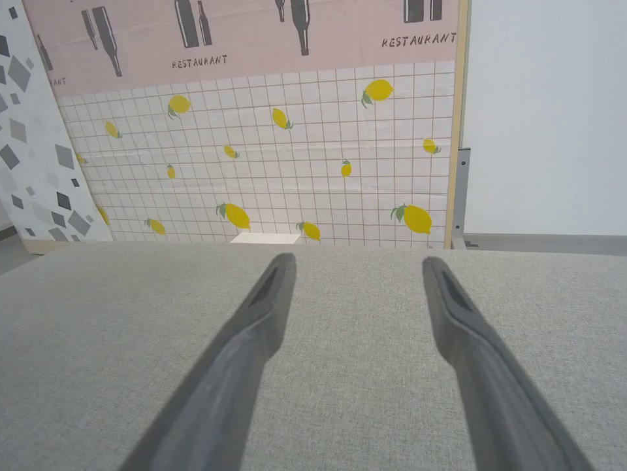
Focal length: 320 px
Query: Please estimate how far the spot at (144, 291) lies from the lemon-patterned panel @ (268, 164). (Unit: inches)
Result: ~25.3 inches
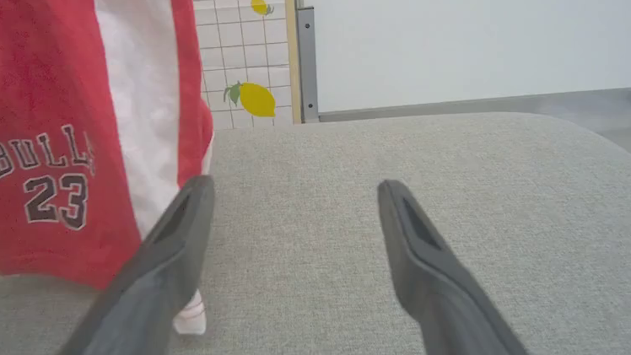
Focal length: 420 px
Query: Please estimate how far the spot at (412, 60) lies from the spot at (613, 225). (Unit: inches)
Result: ~33.4 inches
